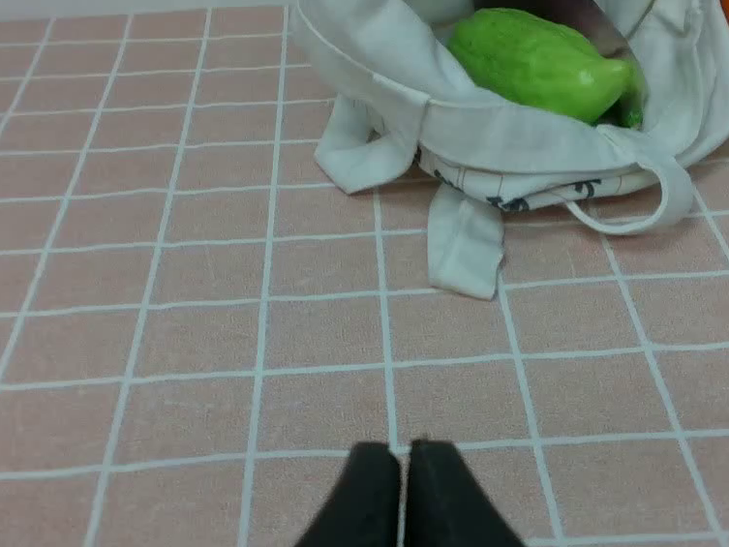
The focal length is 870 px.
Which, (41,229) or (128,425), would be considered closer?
(128,425)

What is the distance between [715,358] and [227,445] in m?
0.177

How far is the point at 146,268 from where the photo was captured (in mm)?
367

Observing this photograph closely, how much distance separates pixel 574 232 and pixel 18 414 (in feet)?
0.755

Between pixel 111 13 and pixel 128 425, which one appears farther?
pixel 111 13

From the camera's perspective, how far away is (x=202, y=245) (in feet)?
1.236

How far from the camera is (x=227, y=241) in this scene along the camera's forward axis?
1.241 feet

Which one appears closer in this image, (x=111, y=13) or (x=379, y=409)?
(x=379, y=409)

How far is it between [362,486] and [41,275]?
11.75 inches

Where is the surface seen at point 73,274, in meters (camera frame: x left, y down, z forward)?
(0.120, 0.000, 0.365)

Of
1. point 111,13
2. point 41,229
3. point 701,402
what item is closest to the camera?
point 701,402

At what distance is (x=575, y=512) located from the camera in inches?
10.59

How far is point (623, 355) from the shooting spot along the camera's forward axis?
31.7 cm

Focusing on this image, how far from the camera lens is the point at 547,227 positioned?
376 mm

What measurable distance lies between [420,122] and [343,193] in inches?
3.07

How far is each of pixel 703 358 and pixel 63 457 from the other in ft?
0.743

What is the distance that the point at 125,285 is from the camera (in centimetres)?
35.9

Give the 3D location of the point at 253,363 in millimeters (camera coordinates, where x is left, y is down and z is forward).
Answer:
(41, 33, 323)

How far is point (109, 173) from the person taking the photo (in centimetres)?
42.0

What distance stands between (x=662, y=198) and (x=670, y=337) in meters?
0.058

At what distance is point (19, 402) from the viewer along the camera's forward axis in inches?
12.34

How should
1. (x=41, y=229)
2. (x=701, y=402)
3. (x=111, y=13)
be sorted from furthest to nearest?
(x=111, y=13) > (x=41, y=229) > (x=701, y=402)

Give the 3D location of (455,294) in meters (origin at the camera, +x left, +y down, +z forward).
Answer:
(-0.036, 0.008, 0.346)
